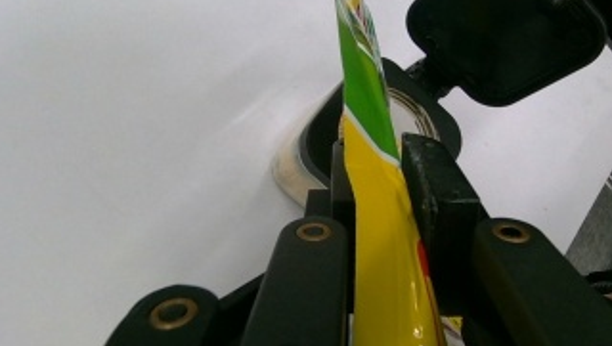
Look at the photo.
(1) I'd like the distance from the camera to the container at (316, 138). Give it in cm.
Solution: 19.8 centimeters
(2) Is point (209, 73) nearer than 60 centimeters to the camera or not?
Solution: yes
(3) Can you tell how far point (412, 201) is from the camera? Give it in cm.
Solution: 9.3 centimeters
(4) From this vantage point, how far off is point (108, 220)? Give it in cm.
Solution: 24.2 centimeters
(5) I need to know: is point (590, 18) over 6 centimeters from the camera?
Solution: yes
